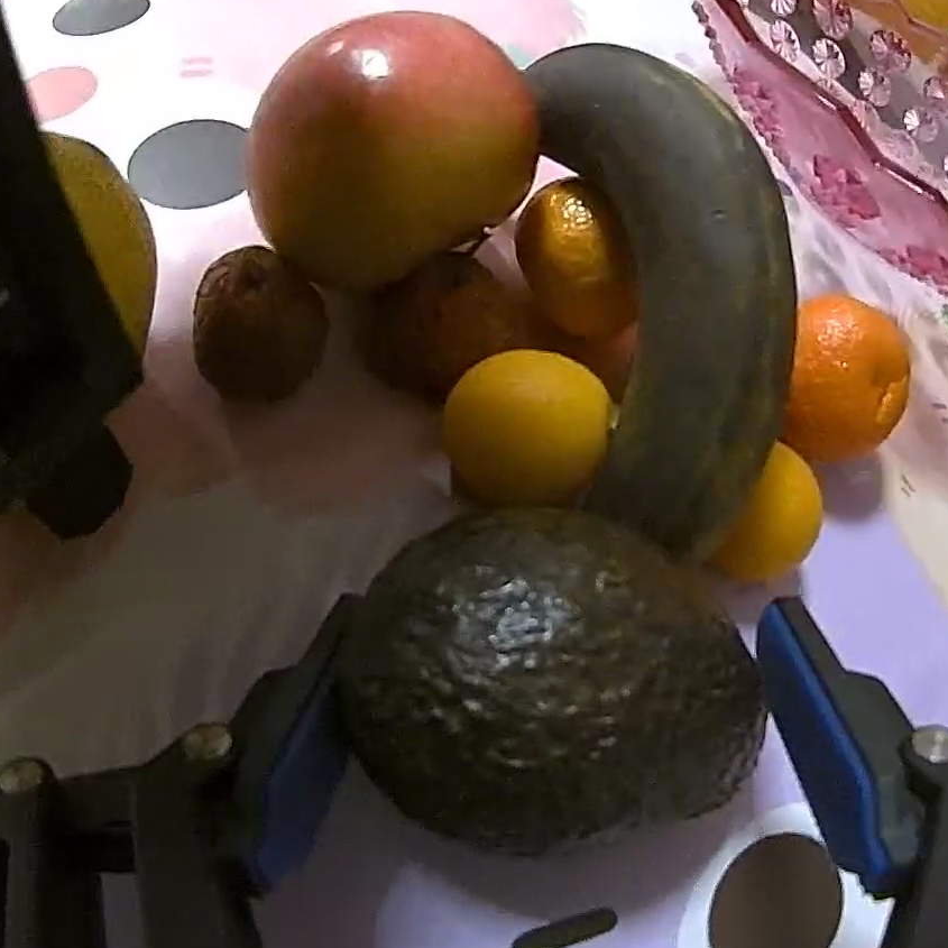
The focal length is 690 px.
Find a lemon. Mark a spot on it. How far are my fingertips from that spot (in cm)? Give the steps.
Where the fingertips would meet: pixel (576, 614), depth: about 12.9 cm
Lemon: pixel (526, 420), depth: about 13.3 cm
Ahead = object depth - fingertip depth = 13.3 - 12.9 = 0.4 cm
Right of the fingertips: about -1.0 cm
Down from the fingertips: about -3.7 cm
Total distance = sqrt(ahead^2 + right^2 + down^2) = sqrt(0.4^2 + (-1.0)^2 + (-3.7)^2) = 3.9 cm
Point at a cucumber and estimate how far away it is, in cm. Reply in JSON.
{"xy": [689, 182], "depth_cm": 12.8}
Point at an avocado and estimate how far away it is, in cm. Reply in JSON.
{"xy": [540, 683], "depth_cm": 8.5}
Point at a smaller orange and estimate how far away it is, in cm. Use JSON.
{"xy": [850, 359], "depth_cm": 16.9}
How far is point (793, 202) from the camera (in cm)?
26.8
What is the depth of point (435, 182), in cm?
12.5
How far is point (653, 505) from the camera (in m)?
0.13
